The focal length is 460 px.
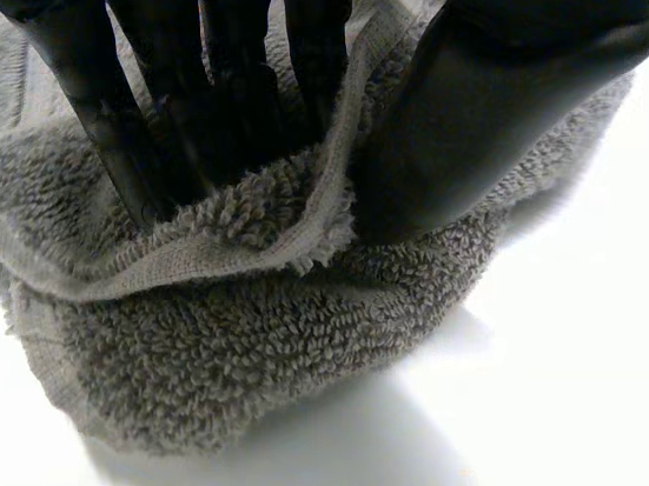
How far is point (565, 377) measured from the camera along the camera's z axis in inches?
8.21

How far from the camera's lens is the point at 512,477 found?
18.4 centimetres

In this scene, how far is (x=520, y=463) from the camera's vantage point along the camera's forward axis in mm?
187

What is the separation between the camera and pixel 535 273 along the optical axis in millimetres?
240

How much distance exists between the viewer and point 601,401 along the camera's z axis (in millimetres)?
202

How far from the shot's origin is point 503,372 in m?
0.21

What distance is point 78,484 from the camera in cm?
20.2

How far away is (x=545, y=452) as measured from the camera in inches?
7.46

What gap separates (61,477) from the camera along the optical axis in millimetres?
204
